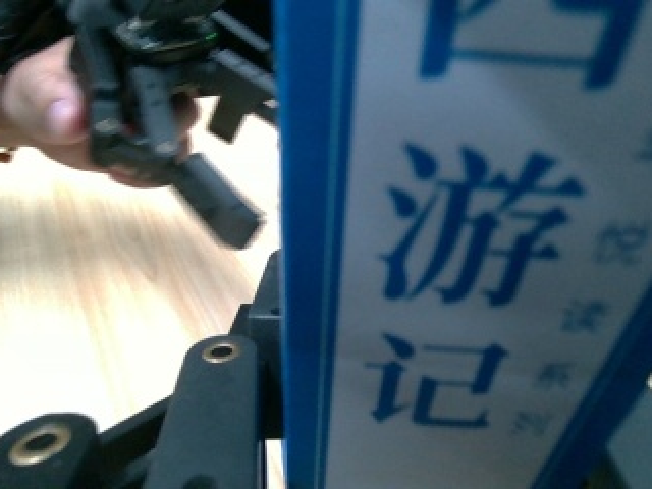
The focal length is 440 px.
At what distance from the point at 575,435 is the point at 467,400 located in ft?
0.050

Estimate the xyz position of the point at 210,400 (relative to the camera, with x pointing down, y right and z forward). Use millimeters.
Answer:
(24, -18, 68)

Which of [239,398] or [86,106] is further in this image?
[86,106]

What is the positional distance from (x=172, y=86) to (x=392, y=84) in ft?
0.672

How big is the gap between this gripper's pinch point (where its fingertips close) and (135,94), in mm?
141

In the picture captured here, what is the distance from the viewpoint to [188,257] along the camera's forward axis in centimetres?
30.4

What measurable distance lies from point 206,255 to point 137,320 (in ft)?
0.221

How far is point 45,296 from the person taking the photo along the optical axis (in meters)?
0.266

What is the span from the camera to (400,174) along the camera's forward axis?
43mm

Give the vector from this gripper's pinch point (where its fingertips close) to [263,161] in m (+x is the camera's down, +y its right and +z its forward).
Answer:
(-0.085, -0.070, 0.311)

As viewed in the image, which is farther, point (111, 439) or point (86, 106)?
point (86, 106)

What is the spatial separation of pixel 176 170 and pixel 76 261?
15.5cm

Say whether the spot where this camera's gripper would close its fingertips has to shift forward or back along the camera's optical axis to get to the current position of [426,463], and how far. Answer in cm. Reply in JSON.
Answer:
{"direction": "back", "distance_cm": 4.8}

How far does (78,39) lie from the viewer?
0.607ft

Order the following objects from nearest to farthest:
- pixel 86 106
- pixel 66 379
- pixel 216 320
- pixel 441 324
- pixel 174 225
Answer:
pixel 441 324 < pixel 86 106 < pixel 66 379 < pixel 216 320 < pixel 174 225

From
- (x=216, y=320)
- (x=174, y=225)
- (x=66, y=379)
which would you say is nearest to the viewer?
(x=66, y=379)

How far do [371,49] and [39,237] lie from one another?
34.1 centimetres

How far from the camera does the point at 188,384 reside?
2.84 inches

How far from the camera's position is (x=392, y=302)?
0.167ft

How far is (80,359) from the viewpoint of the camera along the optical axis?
0.232 meters

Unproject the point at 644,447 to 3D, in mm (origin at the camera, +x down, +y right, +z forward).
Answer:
(28, 44, 59)

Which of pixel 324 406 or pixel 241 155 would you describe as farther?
pixel 241 155

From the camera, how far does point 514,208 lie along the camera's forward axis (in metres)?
0.043

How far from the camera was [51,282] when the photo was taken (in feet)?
0.908

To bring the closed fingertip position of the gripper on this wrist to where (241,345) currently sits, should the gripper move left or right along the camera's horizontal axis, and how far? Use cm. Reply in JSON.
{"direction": "left", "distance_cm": 2.7}

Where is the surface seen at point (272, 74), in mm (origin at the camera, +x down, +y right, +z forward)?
(-89, -28, 232)
